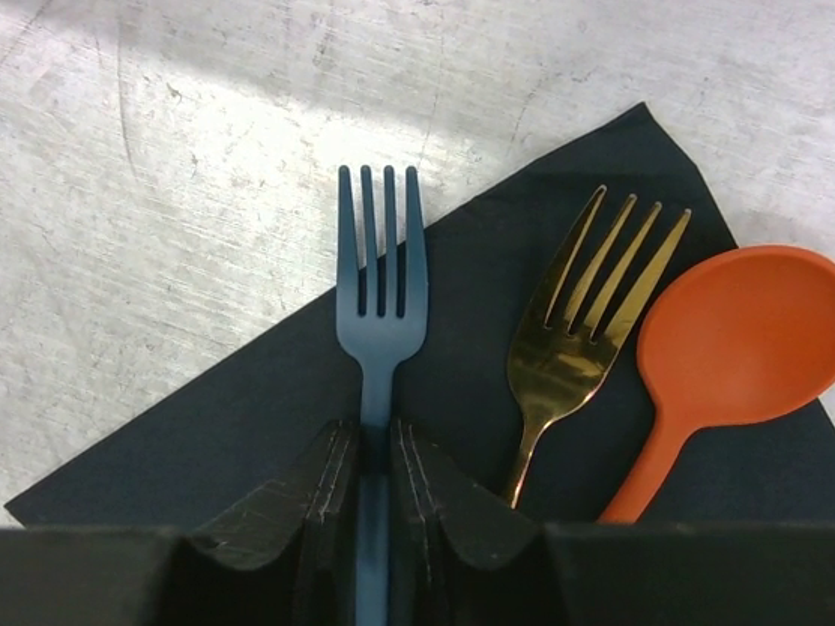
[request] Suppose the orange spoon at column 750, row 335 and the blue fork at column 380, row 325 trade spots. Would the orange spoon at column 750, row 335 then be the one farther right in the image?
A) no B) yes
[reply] A
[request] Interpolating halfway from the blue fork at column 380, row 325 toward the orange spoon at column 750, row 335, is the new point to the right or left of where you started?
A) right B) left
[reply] A
